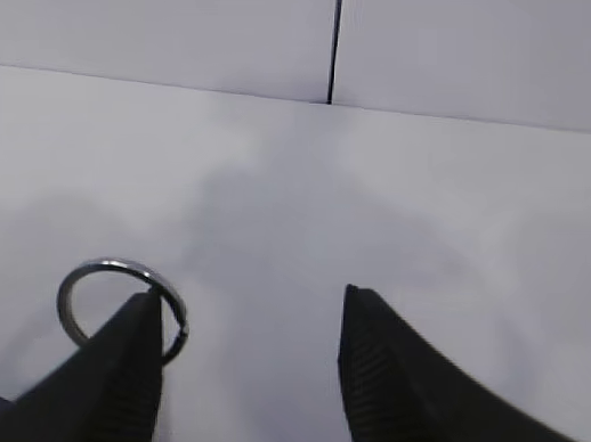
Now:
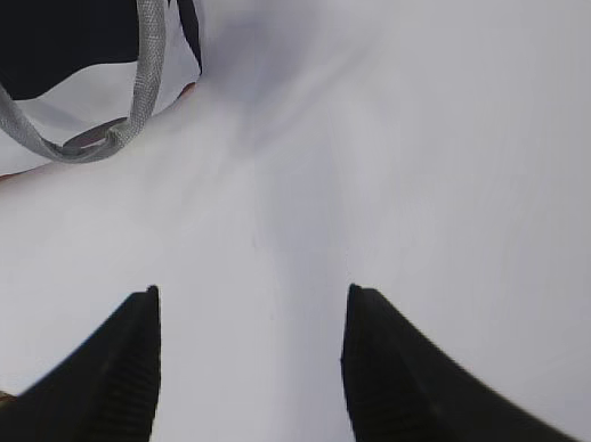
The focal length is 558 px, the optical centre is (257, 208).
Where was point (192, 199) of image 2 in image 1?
out of view
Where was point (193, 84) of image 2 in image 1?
out of view
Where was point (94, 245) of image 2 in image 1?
out of view
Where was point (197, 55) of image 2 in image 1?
out of view
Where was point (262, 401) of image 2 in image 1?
out of view
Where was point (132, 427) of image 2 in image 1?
on the gripper
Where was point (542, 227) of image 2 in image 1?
out of view
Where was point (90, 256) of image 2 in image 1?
out of view
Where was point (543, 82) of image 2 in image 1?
out of view
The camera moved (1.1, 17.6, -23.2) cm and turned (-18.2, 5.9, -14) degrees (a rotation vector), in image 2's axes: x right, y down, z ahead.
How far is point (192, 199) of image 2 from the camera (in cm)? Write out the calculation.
In image 1: out of view, so can't triangulate
Depth by eye ~ 47.4 cm
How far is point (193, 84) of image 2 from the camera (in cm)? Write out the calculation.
In image 1: out of view, so can't triangulate
Depth by eye ~ 50.5 cm
